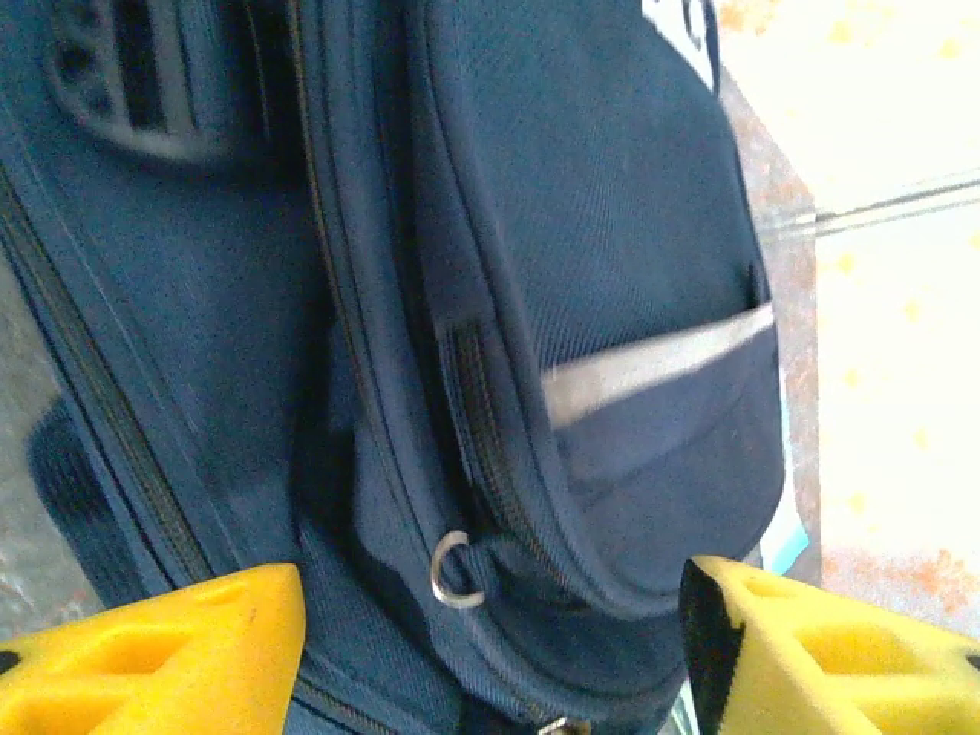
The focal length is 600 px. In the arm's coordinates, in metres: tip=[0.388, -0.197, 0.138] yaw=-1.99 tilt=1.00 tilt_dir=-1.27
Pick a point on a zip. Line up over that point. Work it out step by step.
Zip: pixel (172, 532)
Where the gripper would land: (327, 560)
Error right in the picture ≈ -0.027 m
Error up in the picture ≈ 0.008 m
Picture right, in the arm's axes = (cos(yaw), sin(yaw)) = (cos(-1.99), sin(-1.99)) = (-0.407, -0.913)
Picture up, in the arm's axes = (-sin(yaw), cos(yaw)) = (0.913, -0.407)
Move = error right × picture right + error up × picture up = -0.027 × (-0.407, -0.913) + 0.008 × (0.913, -0.407) = (0.018, 0.021) m
New position = tip + move = (0.388, -0.197) + (0.018, 0.021) = (0.406, -0.176) m
Length of the move = √(0.018² + 0.021²) = 0.028 m
Already lined up (within 0.02 m)? 0.028 ≥ 0.02, so no
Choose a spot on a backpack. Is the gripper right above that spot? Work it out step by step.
Backpack: pixel (395, 290)
Where the gripper would land: (327, 560)
Error right in the picture ≈ -0.008 m (as if seen from straight overhead; perspective puts the point's pixel right of the landing spot)
Error up in the picture ≈ 0.050 m
Picture right, in the arm's axes = (cos(yaw), sin(yaw)) = (cos(-1.99), sin(-1.99)) = (-0.407, -0.913)
Picture up, in the arm's axes = (-sin(yaw), cos(yaw)) = (0.913, -0.407)
Move = error right × picture right + error up × picture up = -0.008 × (-0.407, -0.913) + 0.050 × (0.913, -0.407) = (0.049, -0.013) m
New position = tip + move = (0.388, -0.197) + (0.049, -0.013) = (0.437, -0.210) m
Length of the move = √(0.049² + (-0.013)²) = 0.051 m
Lined up (within 0.02 m)? 0.051 ≥ 0.02, so no
